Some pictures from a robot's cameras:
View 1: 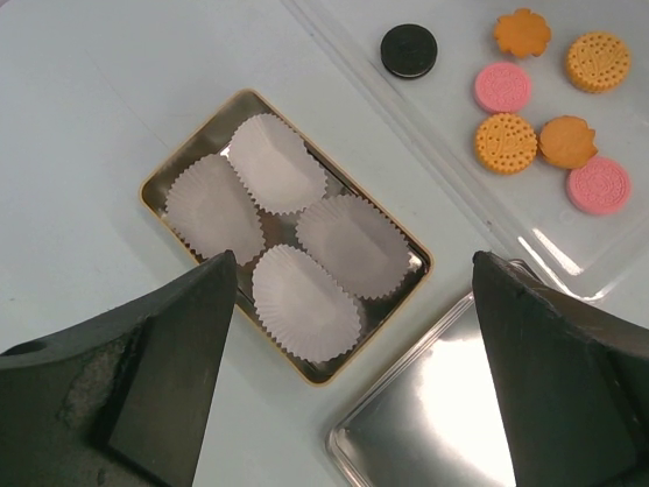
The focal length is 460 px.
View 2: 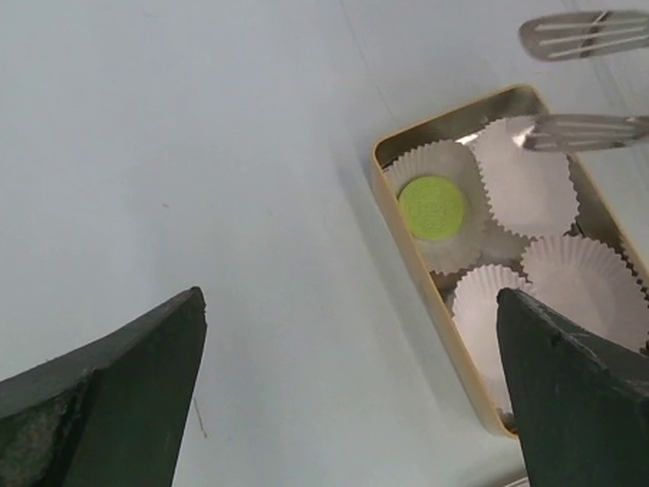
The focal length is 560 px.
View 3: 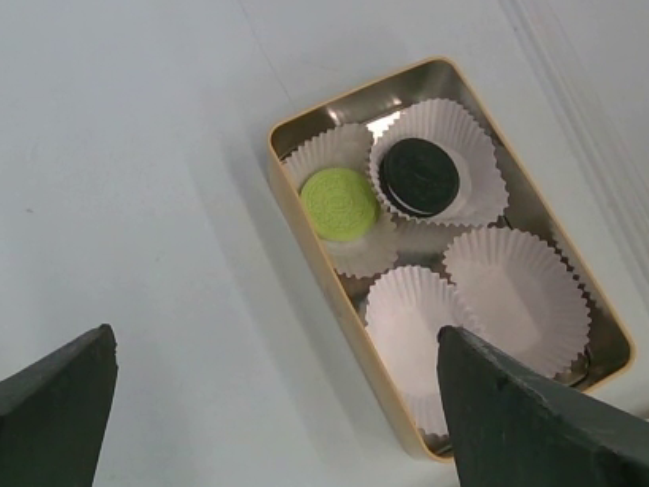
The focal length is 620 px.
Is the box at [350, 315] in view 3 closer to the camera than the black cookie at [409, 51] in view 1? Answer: yep
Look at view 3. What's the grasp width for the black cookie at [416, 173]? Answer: 0.046m
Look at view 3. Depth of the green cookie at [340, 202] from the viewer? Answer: 0.354m
